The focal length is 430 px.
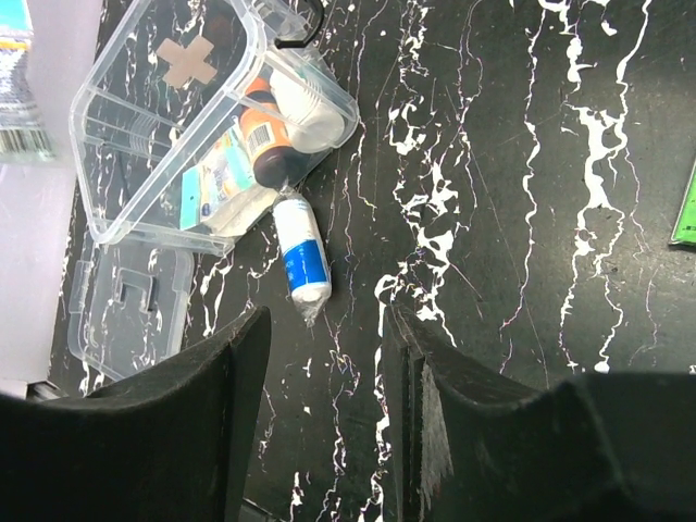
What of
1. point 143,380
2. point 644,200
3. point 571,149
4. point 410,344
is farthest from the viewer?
point 571,149

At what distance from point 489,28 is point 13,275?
0.704m

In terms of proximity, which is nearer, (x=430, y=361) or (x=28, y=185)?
(x=430, y=361)

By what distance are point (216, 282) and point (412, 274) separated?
22.0 centimetres

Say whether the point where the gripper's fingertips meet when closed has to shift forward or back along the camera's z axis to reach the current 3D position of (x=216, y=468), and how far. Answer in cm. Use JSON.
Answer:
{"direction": "back", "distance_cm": 6.2}

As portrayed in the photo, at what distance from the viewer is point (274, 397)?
1.232ft

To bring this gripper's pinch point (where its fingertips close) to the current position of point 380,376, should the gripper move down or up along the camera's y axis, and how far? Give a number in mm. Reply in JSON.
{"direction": "down", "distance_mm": 66}

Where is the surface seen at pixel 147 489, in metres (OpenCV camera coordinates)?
(-0.029, 0.032, 0.061)

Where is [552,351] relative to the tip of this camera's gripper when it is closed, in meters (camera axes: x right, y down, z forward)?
(0.129, 0.035, 0.103)

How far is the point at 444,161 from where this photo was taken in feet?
1.004

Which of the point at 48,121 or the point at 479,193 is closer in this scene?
the point at 479,193

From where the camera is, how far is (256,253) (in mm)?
408

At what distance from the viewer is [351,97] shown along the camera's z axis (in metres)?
0.348

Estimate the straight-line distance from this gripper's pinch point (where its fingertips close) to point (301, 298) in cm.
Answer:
18.3

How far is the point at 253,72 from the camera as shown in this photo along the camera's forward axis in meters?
0.255

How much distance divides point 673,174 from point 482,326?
13.5cm

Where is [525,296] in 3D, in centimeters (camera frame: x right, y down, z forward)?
(11.0, 1.9, 26.5)

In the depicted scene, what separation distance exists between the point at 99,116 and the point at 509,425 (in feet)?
1.528

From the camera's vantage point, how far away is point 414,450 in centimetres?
8.9

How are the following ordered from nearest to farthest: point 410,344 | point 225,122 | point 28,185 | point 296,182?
point 410,344 → point 225,122 → point 296,182 → point 28,185

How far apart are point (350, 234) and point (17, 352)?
1.978 feet

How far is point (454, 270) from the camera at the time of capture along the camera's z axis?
293 millimetres

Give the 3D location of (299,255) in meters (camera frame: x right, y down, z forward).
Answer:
(-0.038, -0.008, 0.334)

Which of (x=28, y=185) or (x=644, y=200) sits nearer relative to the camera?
(x=644, y=200)

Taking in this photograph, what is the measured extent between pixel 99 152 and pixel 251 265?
0.576 feet

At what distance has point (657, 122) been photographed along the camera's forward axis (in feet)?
0.769

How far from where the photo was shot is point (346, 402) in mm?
332
